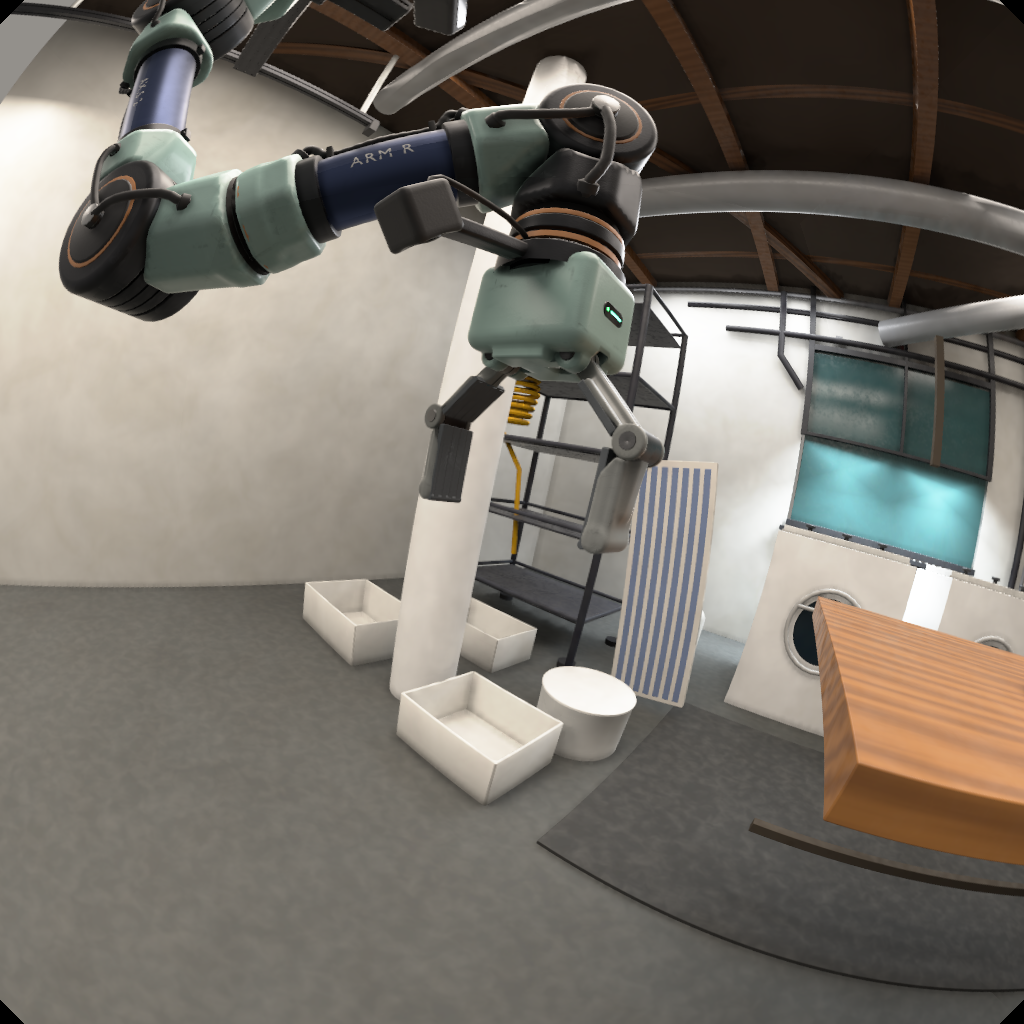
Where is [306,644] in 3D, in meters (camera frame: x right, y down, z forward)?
(-0.931, 0.600, 1.716)

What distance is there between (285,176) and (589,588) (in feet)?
6.584

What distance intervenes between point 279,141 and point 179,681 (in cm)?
272.6

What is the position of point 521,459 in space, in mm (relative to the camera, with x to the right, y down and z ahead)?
(86, -473, 3820)

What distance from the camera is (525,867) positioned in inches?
32.06

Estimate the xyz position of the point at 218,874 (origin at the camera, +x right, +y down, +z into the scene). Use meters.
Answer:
(-0.636, 0.786, 0.523)

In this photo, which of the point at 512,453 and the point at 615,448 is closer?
the point at 615,448

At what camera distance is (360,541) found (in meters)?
2.709

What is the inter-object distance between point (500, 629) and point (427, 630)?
87.5 centimetres

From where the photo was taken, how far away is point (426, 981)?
441 millimetres

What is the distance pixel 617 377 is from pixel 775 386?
72.64 inches

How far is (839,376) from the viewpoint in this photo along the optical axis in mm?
2540

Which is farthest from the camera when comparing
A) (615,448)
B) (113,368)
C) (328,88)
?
(328,88)

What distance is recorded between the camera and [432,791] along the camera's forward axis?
41.24 inches

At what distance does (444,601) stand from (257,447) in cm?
145.6

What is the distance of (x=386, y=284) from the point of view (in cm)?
236.7

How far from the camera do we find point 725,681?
2.203 meters

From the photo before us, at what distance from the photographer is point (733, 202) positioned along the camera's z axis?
1.726 metres

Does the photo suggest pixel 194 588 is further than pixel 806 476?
No

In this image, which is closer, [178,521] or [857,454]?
[178,521]

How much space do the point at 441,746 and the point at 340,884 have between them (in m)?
0.544

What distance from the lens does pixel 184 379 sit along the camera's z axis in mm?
1617

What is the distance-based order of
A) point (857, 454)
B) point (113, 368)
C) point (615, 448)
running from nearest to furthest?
1. point (615, 448)
2. point (113, 368)
3. point (857, 454)
